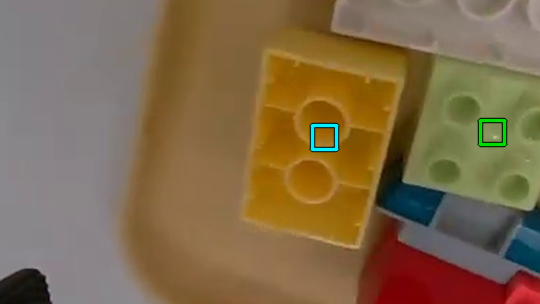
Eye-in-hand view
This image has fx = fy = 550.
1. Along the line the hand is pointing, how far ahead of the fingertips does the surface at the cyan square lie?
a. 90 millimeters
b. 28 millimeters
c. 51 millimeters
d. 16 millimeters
c
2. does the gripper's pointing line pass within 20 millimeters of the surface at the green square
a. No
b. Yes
a
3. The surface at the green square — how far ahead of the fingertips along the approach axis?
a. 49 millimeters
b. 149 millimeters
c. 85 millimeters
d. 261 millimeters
a
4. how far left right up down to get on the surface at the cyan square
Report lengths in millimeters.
2 millimeters right and 2 millimeters up.
